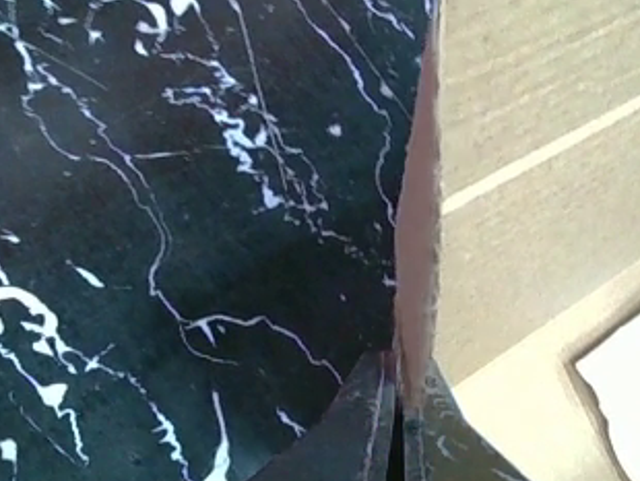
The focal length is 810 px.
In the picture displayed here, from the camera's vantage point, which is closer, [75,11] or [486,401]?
[486,401]

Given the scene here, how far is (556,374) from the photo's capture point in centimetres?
27.5

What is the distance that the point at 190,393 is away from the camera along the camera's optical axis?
27.3 centimetres

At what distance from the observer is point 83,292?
27.5cm

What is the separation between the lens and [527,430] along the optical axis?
270 millimetres

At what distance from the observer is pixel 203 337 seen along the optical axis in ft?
0.91

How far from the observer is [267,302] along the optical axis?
28.5 centimetres

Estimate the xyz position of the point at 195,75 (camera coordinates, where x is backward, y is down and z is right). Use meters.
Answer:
(-0.301, -0.060, -0.045)

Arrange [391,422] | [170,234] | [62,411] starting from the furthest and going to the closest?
1. [170,234]
2. [62,411]
3. [391,422]

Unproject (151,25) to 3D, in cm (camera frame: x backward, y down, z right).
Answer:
(-30.3, -7.8, -6.0)

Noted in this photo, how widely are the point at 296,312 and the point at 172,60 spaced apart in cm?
10.2

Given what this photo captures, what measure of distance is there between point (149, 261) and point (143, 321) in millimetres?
21

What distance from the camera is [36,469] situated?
10.19 inches

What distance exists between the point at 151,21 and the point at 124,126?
42 millimetres

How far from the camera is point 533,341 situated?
27.4cm

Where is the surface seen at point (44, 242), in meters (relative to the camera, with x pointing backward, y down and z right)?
(-0.277, 0.001, -0.090)

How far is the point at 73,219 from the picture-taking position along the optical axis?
0.28 m

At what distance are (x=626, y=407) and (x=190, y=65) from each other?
20.1cm

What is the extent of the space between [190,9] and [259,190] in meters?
0.07

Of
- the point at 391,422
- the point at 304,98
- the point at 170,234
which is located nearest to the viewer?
the point at 391,422

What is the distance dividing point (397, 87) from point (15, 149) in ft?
0.46

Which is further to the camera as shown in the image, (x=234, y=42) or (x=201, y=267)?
(x=234, y=42)
